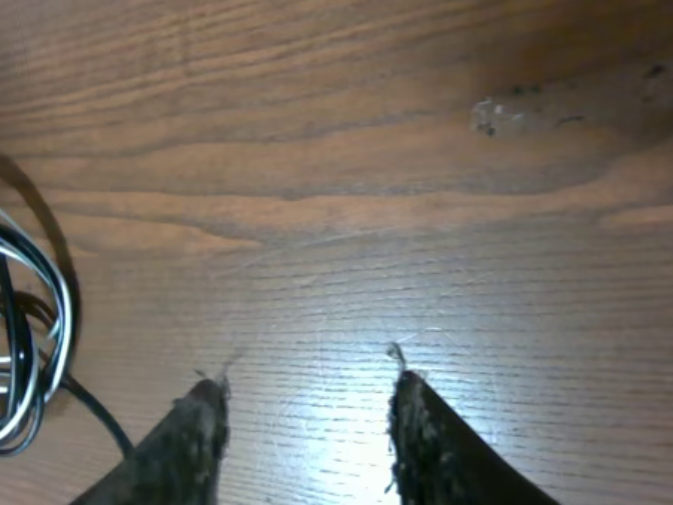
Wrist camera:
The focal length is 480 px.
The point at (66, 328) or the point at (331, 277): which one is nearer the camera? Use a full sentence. Of the point at (331, 277) and the point at (66, 328), the one nearer the lens is the point at (331, 277).
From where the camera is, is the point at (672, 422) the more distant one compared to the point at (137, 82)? No
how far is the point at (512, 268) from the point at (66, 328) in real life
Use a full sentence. The point at (66, 328) and the point at (512, 268) are 23.4 cm apart.
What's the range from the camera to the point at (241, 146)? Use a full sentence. The point at (241, 146) is at a depth of 22.2 cm.
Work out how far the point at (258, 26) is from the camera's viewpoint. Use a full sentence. Relative to the camera, the point at (258, 26) sits at a depth of 21.2 cm.
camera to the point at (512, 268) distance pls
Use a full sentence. From the viewpoint of this photo, the point at (512, 268) is 19.3 cm away.
